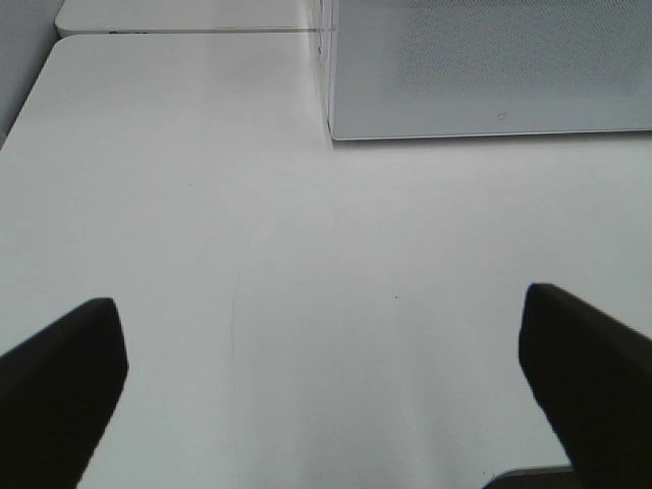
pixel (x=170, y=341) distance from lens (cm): 39.4
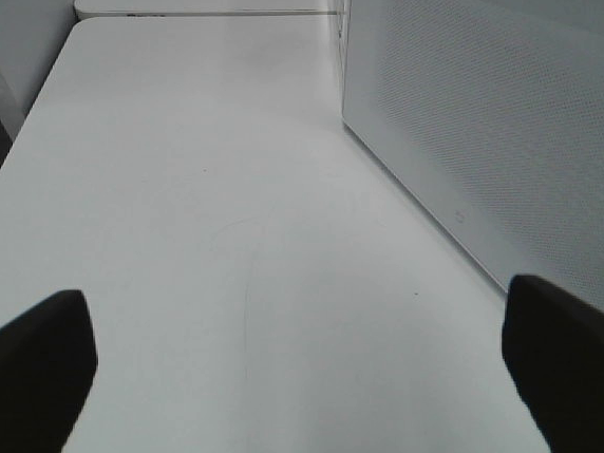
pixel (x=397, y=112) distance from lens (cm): 44.3
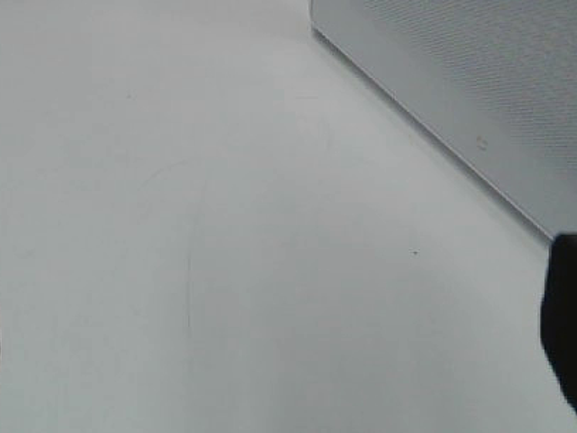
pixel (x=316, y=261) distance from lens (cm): 42.1
